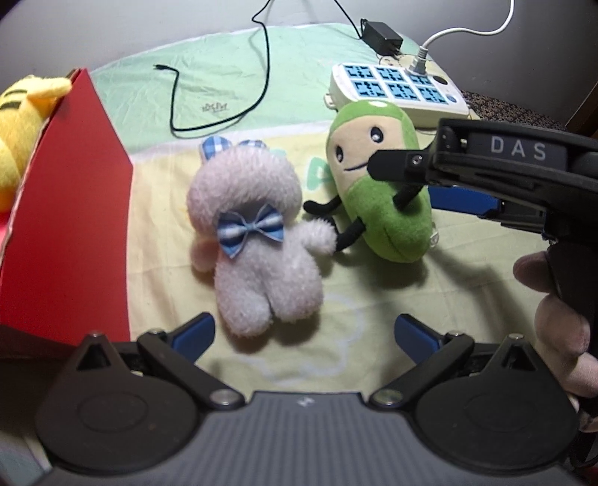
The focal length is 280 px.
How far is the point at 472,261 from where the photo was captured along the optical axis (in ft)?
0.723

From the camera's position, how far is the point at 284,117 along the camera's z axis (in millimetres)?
276

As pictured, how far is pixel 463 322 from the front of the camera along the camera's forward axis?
0.645 ft

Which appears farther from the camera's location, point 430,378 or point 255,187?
point 255,187

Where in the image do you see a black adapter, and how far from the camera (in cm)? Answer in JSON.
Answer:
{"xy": [385, 36], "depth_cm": 33.3}

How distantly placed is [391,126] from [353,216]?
7.2 centimetres

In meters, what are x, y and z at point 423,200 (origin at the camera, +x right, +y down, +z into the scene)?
(0.078, -0.032, 0.175)

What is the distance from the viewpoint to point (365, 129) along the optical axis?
181 millimetres

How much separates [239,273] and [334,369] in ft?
0.299

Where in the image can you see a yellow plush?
(22, 123)

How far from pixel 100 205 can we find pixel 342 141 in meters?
0.188

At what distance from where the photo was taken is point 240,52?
340 mm

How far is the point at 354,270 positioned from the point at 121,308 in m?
0.183

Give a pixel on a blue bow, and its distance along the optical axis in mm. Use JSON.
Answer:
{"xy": [236, 232], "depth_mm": 159}

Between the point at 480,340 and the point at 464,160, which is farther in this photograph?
the point at 480,340

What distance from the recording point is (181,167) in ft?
0.787

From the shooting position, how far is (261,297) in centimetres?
16.8

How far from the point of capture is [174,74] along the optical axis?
0.312m

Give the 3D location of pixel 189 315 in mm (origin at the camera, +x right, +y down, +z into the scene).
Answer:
(-86, 49, 185)

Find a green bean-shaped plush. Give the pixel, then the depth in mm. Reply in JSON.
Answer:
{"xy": [392, 225], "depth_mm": 174}

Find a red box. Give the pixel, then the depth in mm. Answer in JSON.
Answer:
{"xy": [71, 224], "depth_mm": 122}

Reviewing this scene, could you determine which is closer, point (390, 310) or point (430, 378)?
point (430, 378)
